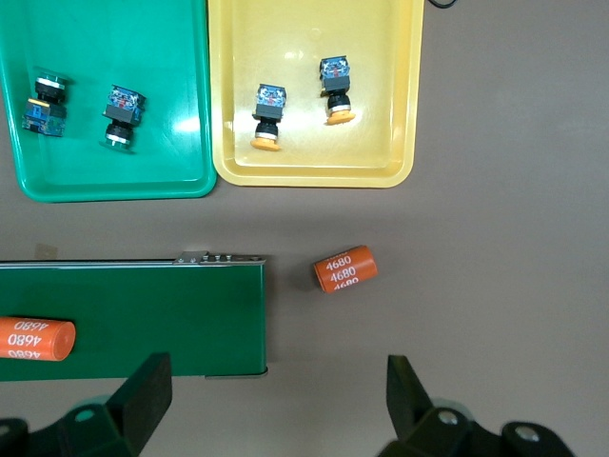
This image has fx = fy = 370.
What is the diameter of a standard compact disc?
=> About 12 cm
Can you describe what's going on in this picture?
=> A green tray and a yellow tray sit on a grey surface, each holding two small parts with blue and black bodies. Below them are a flat green platform with an orange cylinder on it and another orange cylinder lying on the grey surface. Black gripper fingers show at the bottom edge.
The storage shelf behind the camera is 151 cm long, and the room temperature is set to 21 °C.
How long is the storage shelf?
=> The storage shelf is 151 cm long.
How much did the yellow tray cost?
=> The photo doesn't show what the yellow tray cost.
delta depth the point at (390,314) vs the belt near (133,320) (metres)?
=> 0.095 meters.
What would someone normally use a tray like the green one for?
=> A tray like that is normally used to hold, sort or carry small items.
